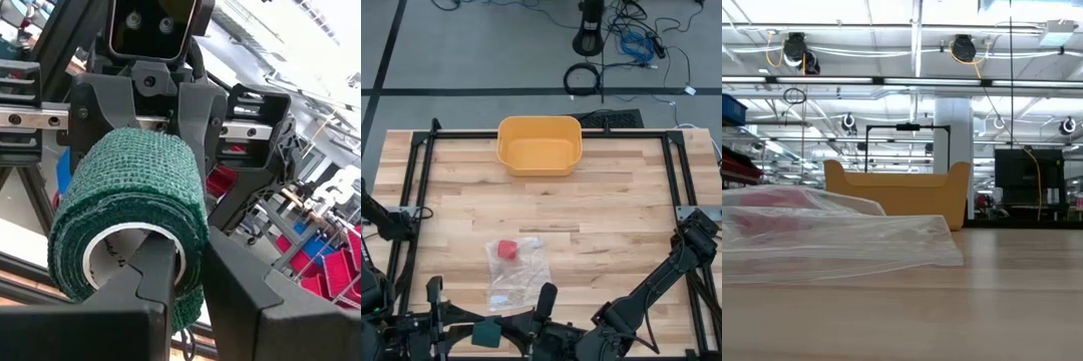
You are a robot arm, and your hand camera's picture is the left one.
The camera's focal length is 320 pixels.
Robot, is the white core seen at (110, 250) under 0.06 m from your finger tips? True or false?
True.
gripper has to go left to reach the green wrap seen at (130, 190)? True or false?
True.
